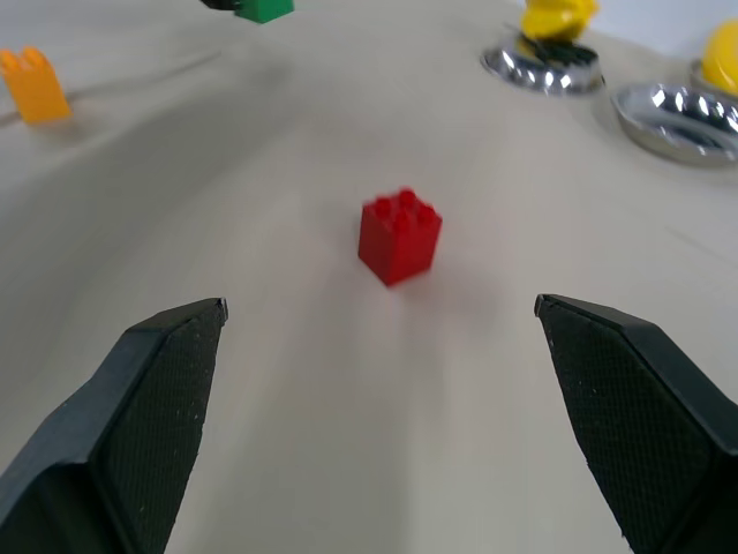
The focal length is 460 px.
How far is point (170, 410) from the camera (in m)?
0.071
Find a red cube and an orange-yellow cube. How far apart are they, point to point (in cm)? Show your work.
Red cube: at (400, 227), depth ≈ 23.0 cm
Orange-yellow cube: at (29, 75), depth ≈ 31.6 cm
Offset across the image ≈ 27.7 cm
Depth offset = 31.6 - 23.0 = 8.6 cm
Straight-line distance = √(offset across the image² + depth offset²) = √(27.7² + 8.6²) = 29.0 cm
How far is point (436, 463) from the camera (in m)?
0.180
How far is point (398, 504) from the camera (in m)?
0.167
